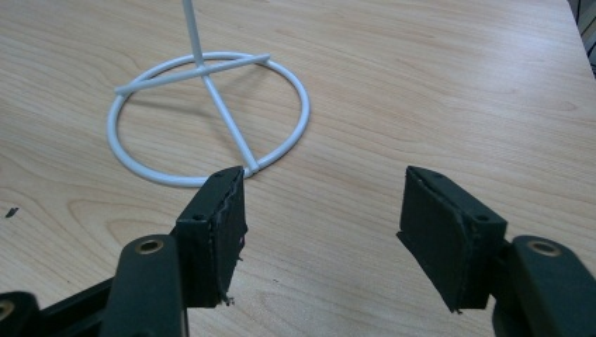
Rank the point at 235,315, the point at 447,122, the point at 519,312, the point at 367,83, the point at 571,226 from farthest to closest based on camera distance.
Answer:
the point at 367,83 → the point at 447,122 → the point at 571,226 → the point at 235,315 → the point at 519,312

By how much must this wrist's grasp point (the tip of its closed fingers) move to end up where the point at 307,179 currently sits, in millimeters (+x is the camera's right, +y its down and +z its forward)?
(-3, 0, 67)

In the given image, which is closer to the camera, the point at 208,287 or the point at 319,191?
the point at 208,287

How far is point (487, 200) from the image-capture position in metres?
0.174

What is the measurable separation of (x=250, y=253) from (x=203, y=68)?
121 mm

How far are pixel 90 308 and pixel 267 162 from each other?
0.418 feet

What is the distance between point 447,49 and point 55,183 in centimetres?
31.6

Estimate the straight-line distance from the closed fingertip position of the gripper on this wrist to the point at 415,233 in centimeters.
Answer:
3.6

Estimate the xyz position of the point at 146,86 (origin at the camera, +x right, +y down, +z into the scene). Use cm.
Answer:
(-10.5, -5.7, 21.1)

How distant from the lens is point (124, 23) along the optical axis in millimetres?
290

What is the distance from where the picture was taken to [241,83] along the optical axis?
23.5 cm

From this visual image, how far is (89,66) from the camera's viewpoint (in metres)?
0.244

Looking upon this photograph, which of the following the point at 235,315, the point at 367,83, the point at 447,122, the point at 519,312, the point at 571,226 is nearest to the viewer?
the point at 519,312

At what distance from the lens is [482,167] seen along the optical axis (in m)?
0.189

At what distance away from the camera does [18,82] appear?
0.752 ft

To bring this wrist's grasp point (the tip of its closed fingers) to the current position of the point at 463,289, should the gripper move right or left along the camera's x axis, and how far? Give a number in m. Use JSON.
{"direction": "right", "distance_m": 0.031}

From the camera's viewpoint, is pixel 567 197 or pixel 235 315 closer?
pixel 235 315

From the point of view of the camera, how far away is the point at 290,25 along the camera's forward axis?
296 millimetres

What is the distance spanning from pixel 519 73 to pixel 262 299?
0.900 ft

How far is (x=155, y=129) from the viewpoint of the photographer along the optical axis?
0.658 feet

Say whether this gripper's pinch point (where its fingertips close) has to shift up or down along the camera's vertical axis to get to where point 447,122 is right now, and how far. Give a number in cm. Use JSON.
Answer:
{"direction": "up", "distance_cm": 3.8}

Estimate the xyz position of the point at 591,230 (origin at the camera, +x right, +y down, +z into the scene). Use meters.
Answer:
(0.158, 0.034, 0.163)

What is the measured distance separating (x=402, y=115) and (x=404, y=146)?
3.1 cm

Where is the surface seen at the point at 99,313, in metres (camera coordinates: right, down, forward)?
(-0.041, 0.030, 0.062)

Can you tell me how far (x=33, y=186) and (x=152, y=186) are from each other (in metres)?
0.067

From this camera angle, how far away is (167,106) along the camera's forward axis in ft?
0.710

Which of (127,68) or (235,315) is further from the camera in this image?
(127,68)
